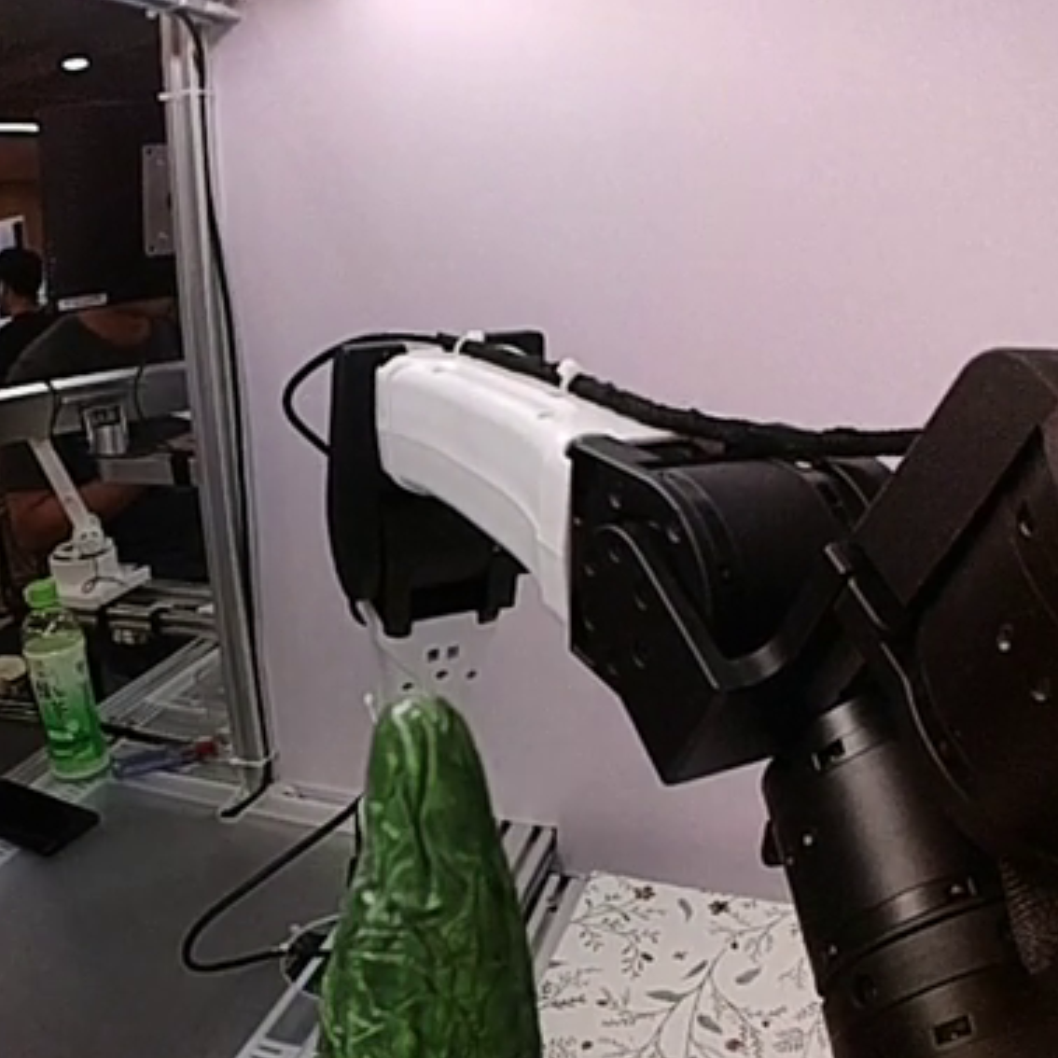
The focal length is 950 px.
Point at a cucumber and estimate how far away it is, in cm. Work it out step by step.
Location: (432, 1000)
Edges: (320, 1014), (538, 1014)
Apparent size = 538 − 320 = 218 px
Real size ≈ 2.0 cm
Depth = focal length × real size ÷ apparent size = 950 × 2.0 ÷ 218 = 8.7 cm
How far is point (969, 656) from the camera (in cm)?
12.5
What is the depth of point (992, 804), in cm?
12.5
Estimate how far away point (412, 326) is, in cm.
71.0
